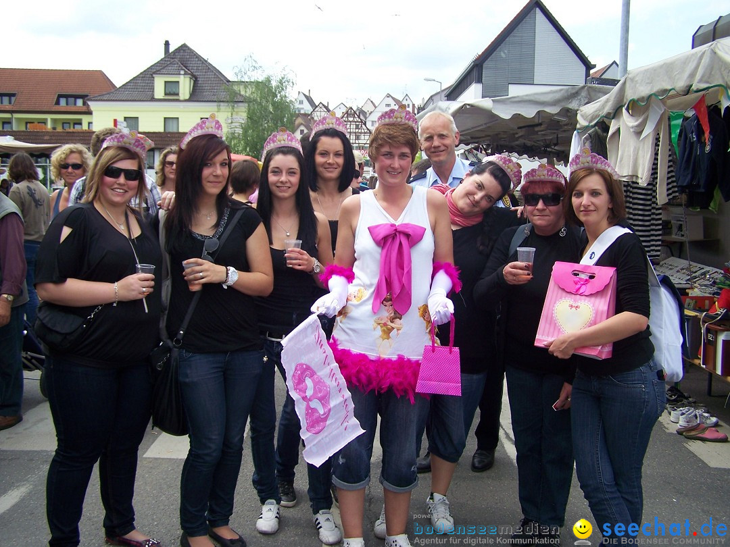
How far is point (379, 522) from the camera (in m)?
2.926
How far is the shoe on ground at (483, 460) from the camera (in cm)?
379.5
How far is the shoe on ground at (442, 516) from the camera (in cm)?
303.5
